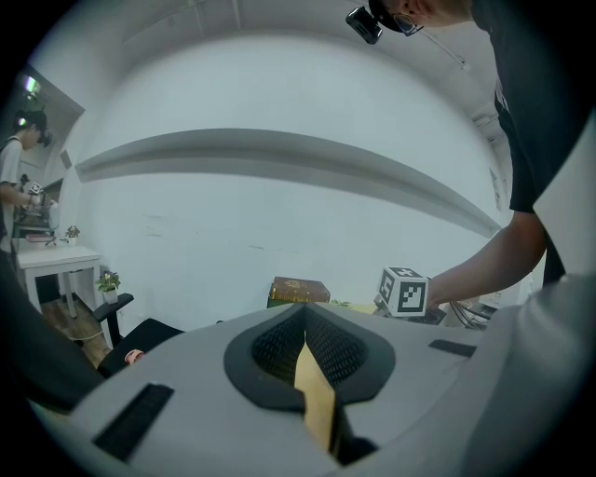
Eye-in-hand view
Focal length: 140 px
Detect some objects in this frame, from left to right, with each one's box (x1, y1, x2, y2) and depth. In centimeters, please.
- brown book: [270, 277, 331, 303]; 50.2 cm
- black and white marker cube: [378, 266, 428, 318]; 19.2 cm

